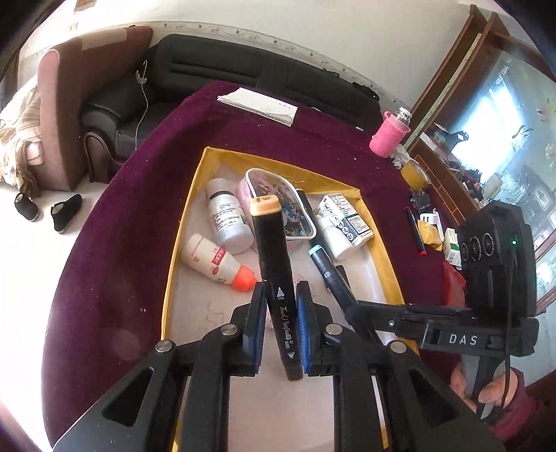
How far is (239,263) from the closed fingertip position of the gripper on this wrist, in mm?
56

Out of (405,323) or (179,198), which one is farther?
(179,198)

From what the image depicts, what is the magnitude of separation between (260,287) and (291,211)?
12.5 centimetres

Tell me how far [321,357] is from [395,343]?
0.029 m

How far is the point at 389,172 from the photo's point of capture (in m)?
0.532

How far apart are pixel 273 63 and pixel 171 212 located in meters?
1.401

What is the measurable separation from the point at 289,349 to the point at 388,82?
203.6 centimetres

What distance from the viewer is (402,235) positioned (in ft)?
1.165

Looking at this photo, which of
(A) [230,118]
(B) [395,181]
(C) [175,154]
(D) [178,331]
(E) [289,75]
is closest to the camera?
(D) [178,331]

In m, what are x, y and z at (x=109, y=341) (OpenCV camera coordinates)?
(-0.123, 0.076, 0.103)

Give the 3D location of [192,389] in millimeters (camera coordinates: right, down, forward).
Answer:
(-25, 45, 47)

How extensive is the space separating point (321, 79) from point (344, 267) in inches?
58.73

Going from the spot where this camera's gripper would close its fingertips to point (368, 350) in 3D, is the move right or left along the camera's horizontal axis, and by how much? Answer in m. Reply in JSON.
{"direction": "right", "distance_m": 0.034}

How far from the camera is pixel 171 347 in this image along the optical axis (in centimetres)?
6.6

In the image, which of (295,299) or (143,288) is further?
(143,288)

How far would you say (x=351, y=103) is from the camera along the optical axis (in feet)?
4.335

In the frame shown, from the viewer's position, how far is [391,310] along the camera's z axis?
13.4 centimetres

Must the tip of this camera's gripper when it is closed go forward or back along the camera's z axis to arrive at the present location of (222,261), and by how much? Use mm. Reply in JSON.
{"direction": "forward", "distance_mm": 33}

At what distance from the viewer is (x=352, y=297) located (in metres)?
0.163

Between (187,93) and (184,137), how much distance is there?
110.6 cm

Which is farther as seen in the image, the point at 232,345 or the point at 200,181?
the point at 200,181

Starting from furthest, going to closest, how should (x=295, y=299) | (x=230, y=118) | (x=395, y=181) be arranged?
(x=395, y=181)
(x=230, y=118)
(x=295, y=299)

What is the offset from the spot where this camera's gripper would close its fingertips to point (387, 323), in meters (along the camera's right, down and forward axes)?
(0.079, 0.029, 0.001)

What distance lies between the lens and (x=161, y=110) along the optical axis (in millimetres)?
908

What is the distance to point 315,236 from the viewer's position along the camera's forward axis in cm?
23.4

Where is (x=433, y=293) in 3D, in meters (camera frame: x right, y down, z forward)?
(0.272, 0.102, 0.294)

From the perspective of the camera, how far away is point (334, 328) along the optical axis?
0.075 meters
